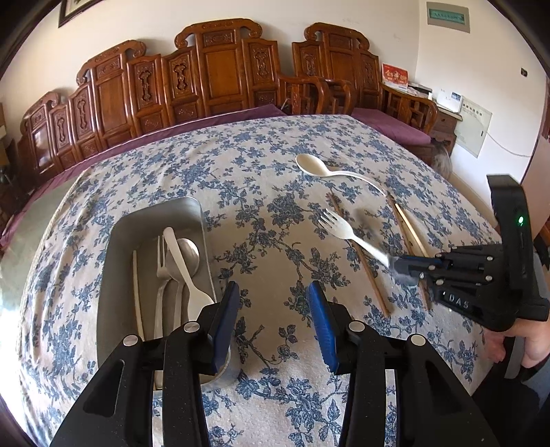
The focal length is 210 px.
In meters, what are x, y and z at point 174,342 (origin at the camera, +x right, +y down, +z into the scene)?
(-0.040, 0.043, 0.069)

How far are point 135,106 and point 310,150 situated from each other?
115.6 centimetres

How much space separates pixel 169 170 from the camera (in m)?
0.398

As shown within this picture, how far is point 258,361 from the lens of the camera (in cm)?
16.5

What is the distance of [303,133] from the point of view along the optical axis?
519 mm

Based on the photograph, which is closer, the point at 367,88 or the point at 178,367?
the point at 178,367

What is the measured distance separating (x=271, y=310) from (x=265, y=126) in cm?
52.9

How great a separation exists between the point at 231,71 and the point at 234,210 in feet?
3.754

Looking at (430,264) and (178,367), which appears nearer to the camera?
(178,367)

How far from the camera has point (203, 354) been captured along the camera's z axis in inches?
2.66

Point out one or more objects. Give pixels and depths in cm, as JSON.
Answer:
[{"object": "grey tray", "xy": [117, 248], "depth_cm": 20.5}]

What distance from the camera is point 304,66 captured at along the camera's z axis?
1.032 metres

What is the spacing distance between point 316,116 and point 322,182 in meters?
0.435

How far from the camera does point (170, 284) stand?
216 millimetres

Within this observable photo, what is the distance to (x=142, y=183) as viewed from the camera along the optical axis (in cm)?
37.3

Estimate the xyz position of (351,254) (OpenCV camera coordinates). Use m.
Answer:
(0.094, 0.025, 0.247)

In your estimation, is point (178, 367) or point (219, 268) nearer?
point (178, 367)

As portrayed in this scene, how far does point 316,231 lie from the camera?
273 mm
